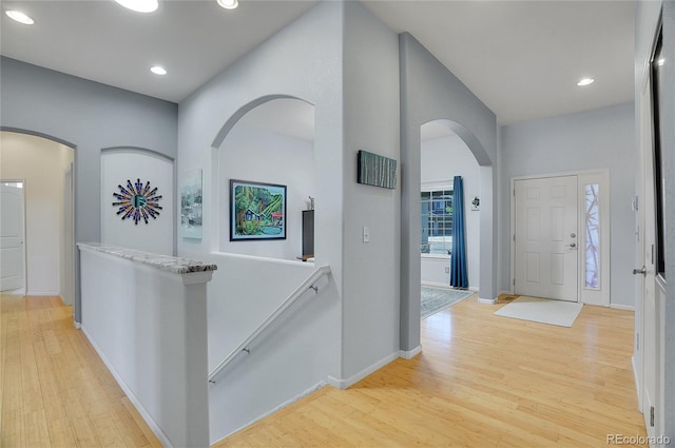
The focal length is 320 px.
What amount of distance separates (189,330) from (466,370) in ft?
7.47

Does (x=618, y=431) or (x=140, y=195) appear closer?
(x=618, y=431)

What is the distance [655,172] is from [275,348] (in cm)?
296

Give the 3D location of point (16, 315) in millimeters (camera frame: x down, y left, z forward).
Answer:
(1230, 4304, 4332)

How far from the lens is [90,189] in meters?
4.03

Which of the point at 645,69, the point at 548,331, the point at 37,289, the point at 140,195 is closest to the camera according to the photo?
the point at 645,69

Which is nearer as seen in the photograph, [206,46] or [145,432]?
[145,432]

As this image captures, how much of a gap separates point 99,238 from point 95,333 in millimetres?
1451

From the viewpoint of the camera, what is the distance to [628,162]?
4.65 m

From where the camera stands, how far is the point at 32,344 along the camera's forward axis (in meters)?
3.33

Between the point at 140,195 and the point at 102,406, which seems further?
the point at 140,195

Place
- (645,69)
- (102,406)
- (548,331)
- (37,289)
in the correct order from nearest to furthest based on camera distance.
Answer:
(645,69), (102,406), (548,331), (37,289)

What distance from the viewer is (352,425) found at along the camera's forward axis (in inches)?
78.3

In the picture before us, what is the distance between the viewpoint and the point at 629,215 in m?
4.66

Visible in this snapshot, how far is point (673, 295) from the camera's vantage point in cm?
114

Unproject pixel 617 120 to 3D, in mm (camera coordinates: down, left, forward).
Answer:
(-1514, -4101, 4734)

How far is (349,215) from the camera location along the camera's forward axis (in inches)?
98.6

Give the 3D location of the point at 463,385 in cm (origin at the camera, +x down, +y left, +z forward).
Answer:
(124, -97, 248)

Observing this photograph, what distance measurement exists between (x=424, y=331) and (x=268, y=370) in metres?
1.81

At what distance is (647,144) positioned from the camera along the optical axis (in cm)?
185

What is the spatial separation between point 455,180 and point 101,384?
5.81 metres

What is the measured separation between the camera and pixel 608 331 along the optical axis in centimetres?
372

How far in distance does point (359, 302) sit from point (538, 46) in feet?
10.3
